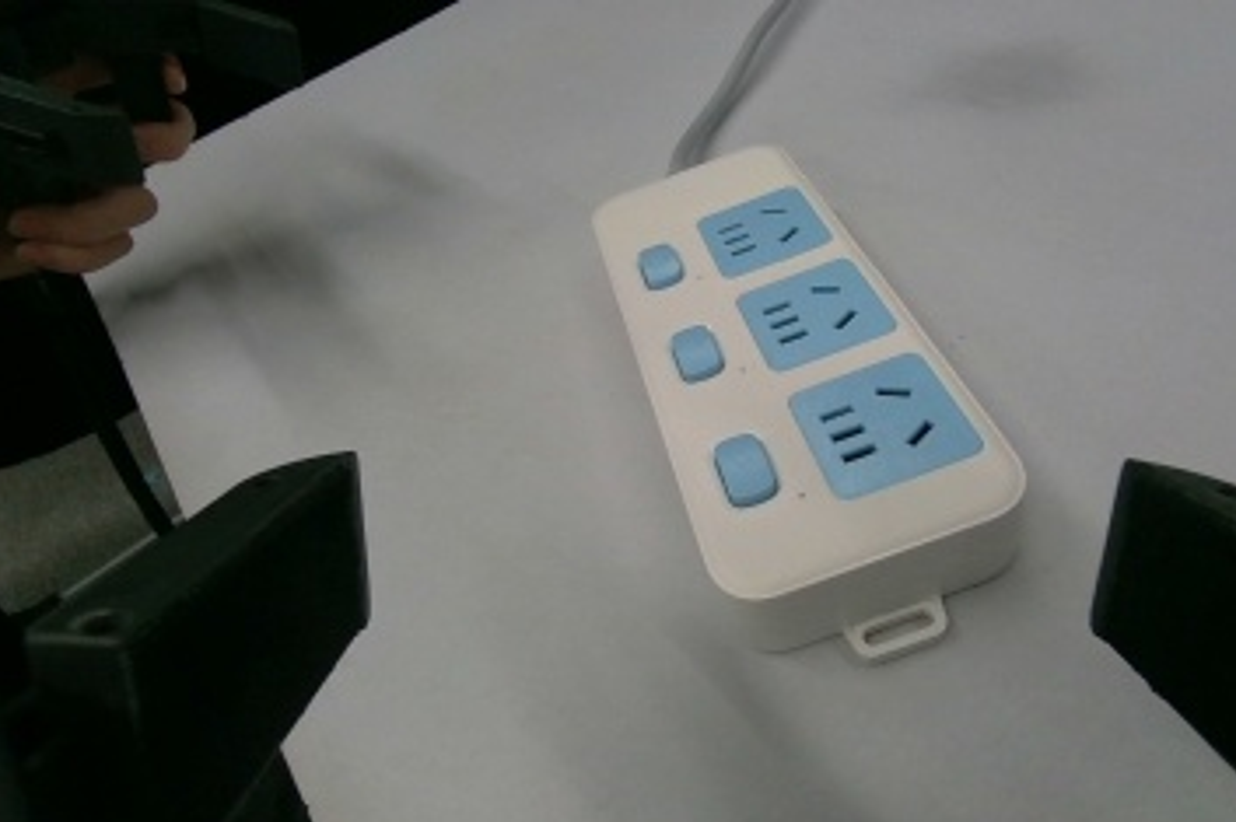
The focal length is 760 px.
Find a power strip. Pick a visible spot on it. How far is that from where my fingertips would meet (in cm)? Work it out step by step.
Where the fingertips would meet: pixel (710, 463), depth ≈ 11.2 cm
Power strip: pixel (810, 383), depth ≈ 18.8 cm
Ahead = object depth - fingertip depth = 18.8 - 11.2 = 7.6 cm
Right of the fingertips ≈ 3.1 cm
Down from the fingertips ≈ -1.5 cm
Straight-line distance = sqrt(ahead^2 + right^2 + down^2) = sqrt(7.6^2 + 3.1^2 + (-1.5)^2) = 8.3 cm
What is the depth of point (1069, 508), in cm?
18.0
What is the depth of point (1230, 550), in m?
0.07
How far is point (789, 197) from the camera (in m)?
0.24
